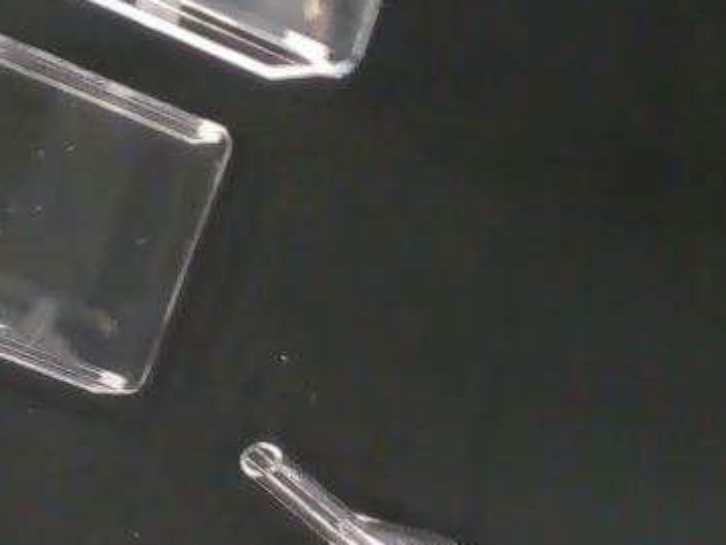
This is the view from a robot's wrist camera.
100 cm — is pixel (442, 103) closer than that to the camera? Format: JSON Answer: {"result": true}
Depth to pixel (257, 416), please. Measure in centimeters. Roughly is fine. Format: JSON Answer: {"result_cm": 38}
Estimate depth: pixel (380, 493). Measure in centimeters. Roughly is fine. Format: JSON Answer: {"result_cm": 39}
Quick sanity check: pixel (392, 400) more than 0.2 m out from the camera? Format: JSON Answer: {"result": true}
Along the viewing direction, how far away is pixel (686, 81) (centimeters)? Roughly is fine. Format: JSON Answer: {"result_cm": 49}
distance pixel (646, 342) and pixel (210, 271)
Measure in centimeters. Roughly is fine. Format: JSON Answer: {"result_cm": 16}
